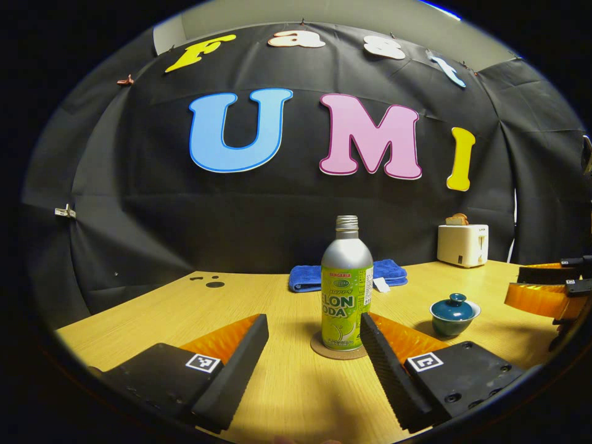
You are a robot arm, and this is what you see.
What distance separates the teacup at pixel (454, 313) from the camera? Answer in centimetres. Approx. 16.8 cm.
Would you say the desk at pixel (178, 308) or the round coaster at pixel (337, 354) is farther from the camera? The desk.
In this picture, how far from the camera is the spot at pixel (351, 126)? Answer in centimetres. Approx. 52.7 cm.
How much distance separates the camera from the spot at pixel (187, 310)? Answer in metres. Approx. 0.323 m.
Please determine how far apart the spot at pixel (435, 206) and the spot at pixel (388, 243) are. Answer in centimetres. Approx. 25.6 cm.
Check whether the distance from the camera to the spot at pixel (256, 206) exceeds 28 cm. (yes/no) Yes.
